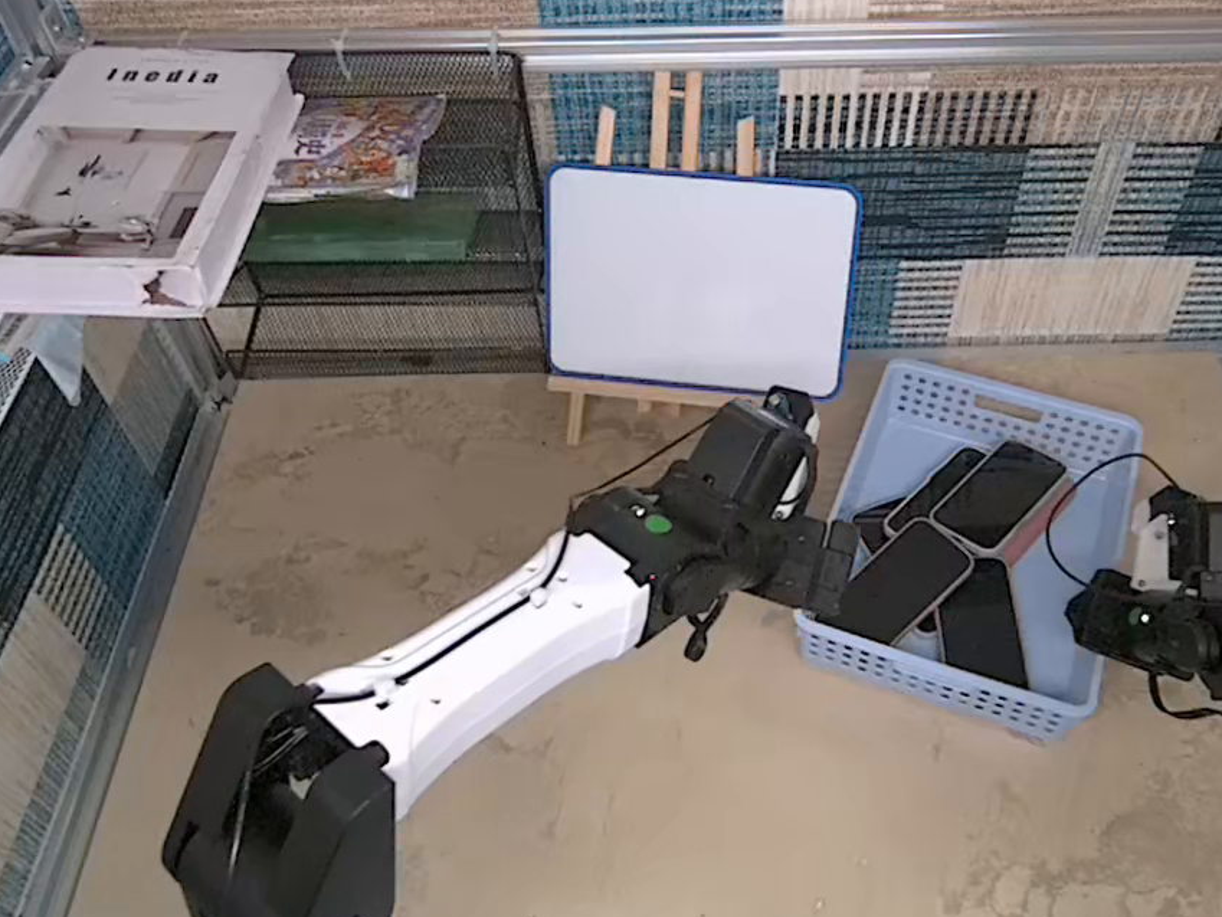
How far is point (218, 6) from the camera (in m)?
0.93
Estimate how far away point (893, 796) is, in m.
0.91
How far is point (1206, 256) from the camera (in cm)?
117.9
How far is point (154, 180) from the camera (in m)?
0.76
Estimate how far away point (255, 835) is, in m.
0.49
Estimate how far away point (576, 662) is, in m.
0.57
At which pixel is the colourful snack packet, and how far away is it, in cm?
(367, 148), 85.8 cm
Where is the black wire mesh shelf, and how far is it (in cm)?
(445, 281), 117.0 cm
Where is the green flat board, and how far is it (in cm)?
(444, 228), 102.9 cm
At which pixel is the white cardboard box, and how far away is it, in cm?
(136, 179), 76.6 cm
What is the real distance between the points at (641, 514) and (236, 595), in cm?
59.1
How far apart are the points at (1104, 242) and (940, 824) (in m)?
0.64
